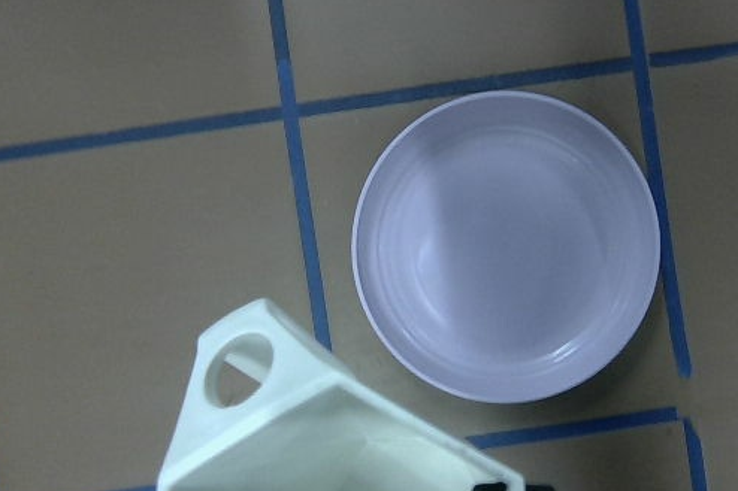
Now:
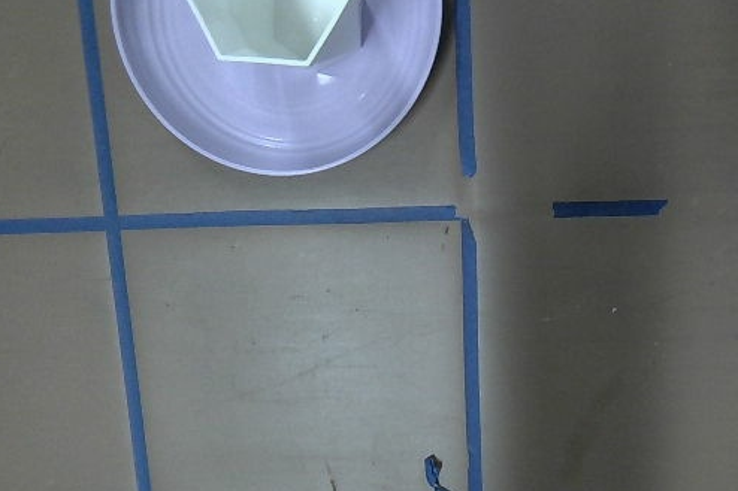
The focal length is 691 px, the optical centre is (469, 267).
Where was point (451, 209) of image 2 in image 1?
[673, 411]
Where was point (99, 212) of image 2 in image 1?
hidden
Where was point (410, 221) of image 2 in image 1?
[634, 427]
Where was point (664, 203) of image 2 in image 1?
out of view
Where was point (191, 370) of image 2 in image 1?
out of view
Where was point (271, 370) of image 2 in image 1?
out of view
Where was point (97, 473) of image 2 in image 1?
out of view
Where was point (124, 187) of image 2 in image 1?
hidden
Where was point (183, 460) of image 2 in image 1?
out of view
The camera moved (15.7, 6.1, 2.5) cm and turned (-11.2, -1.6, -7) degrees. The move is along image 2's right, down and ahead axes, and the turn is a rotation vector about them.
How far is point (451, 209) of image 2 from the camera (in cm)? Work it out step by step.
Match in image 1: (673, 411)
Lens distortion: small
Corrected for the turn = (673, 411) rotated by (11.2, 1.6, 7) degrees = (678, 299)
Disparity in x = 678 − 451 = 227 px
Pixels from centre = 678 − 469 = 209 px
Depth = (focal length × move right − pixels from centre × move ahead) ÷ disparity = (691 × 15.7 − 209 × 2.5) ÷ 227 = (10848.7 − 522.5) ÷ 227 = 10326.2 ÷ 227 = 45.5 cm
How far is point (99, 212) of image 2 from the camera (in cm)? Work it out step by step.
Match in image 1: hidden, so can't triangulate
Depth by eye ≈ 46.4 cm
